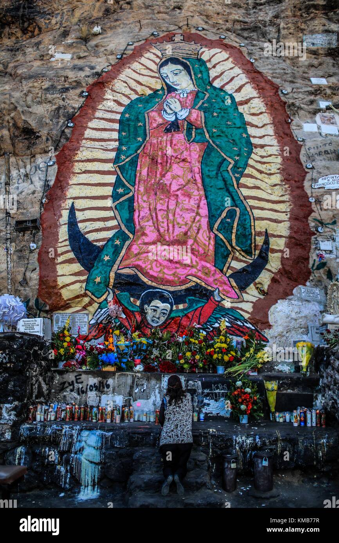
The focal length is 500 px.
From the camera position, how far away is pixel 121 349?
847 cm

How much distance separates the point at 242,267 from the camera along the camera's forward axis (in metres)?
9.75

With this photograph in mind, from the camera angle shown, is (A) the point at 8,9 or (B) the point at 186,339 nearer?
(B) the point at 186,339

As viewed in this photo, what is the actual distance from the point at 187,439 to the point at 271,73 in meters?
8.59

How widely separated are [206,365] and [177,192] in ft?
12.1

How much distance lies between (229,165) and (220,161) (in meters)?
0.19

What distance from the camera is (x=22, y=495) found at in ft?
20.9

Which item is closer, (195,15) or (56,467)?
(56,467)

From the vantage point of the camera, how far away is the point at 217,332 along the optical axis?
357 inches

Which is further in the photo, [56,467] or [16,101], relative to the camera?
[16,101]

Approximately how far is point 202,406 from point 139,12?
30.4 ft

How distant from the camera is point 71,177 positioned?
1025 centimetres

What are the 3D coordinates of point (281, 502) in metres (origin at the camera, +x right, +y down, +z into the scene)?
(1.34, 2.77, 5.99)

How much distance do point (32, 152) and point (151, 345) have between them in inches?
198

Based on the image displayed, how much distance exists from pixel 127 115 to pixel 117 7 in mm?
3257

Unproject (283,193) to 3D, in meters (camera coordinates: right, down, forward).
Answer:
(2.32, -1.59, 10.20)

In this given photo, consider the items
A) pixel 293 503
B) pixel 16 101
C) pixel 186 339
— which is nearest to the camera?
pixel 293 503

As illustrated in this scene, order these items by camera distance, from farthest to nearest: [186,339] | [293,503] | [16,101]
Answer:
1. [16,101]
2. [186,339]
3. [293,503]

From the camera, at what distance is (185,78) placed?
10.9 m

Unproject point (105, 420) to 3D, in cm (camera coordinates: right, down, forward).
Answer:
(-95, 222, 741)

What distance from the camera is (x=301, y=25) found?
1167 cm

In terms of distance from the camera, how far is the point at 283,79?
36.4 feet

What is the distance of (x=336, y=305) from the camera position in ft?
28.6
